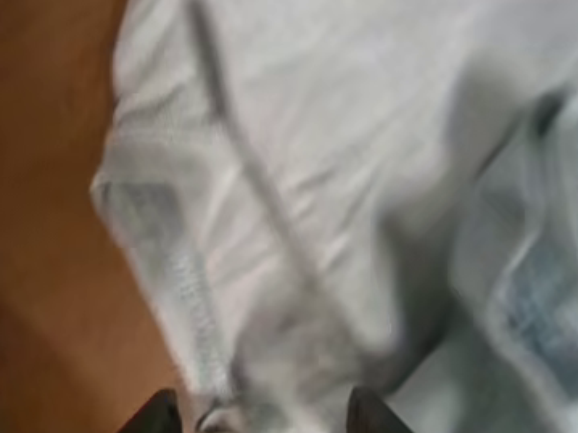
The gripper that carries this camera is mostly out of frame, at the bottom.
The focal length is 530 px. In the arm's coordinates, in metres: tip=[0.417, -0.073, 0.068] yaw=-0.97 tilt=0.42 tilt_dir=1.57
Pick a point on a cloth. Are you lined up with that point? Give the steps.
Cloth: at (408, 234)
Spot straight below the gripper: (348, 290)
Offset right in the image ≈ 0.017 m
Offset up in the image ≈ 0.019 m
Image right, in the arm's axes = (cos(yaw), sin(yaw)) = (cos(-0.97), sin(-0.97)) = (0.565, -0.825)
Image up, in the arm's axes = (-sin(yaw), cos(yaw)) = (0.825, 0.565)
Move = offset right × image right + offset up × image up = 0.017 × (0.565, -0.825) + 0.019 × (0.825, 0.565) = (0.025, -0.003) m
Target = tip + move = (0.417, -0.073) + (0.025, -0.003) = (0.442, -0.076) m
Length of the move = √(0.025² + (-0.003)²) = 0.025 m
Lined up (within 0.02 m)? 0.025 ≥ 0.02, so no
